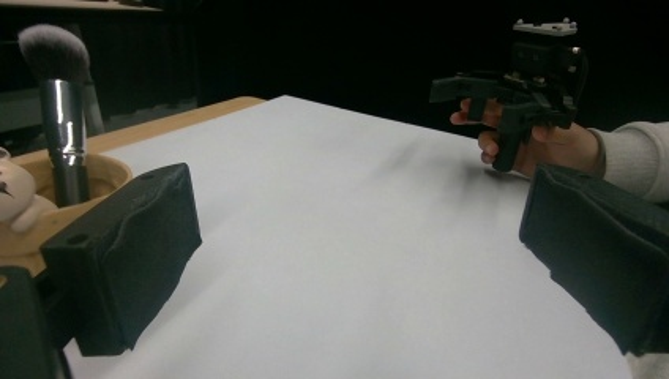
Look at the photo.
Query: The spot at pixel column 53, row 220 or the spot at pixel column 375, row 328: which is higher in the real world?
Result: The spot at pixel column 53, row 220 is higher.
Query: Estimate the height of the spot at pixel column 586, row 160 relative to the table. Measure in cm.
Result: Its height is 5.3 centimeters.
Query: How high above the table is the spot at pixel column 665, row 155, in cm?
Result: Its height is 7.3 centimeters.
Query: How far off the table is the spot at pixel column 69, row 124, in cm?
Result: Its height is 9.9 centimeters.
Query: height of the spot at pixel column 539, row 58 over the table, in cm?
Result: Its height is 15.2 centimeters.
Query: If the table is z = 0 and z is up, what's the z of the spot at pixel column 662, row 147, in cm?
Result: It's 8.0 centimeters up.
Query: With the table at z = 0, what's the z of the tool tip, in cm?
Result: The tips are 12.4 centimeters up.
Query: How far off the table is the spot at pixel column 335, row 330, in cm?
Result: It's 0.0 centimeters up.
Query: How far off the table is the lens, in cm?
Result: The camera is at 17.8 centimeters.
